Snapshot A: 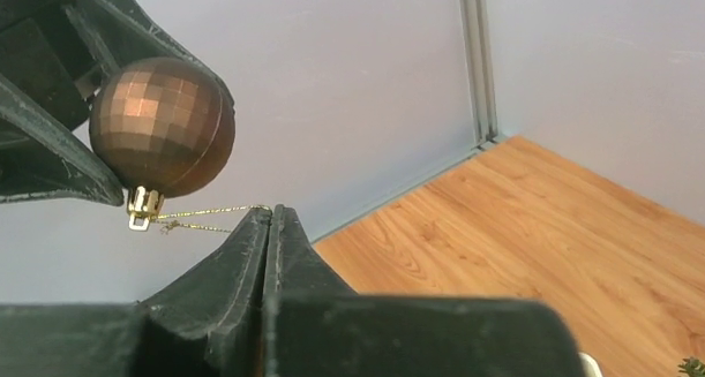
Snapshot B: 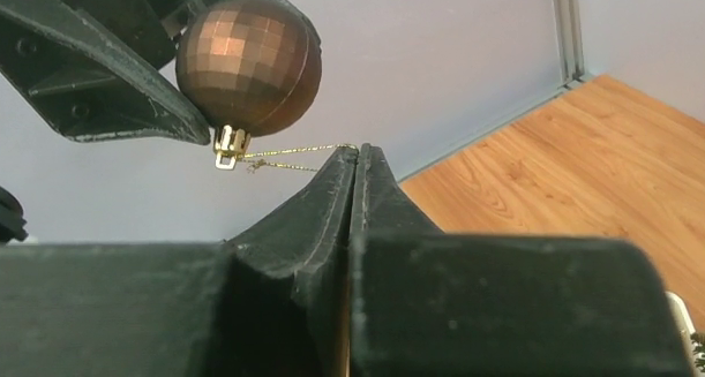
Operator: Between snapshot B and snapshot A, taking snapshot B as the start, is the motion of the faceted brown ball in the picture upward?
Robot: no
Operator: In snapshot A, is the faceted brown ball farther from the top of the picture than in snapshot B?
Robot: yes
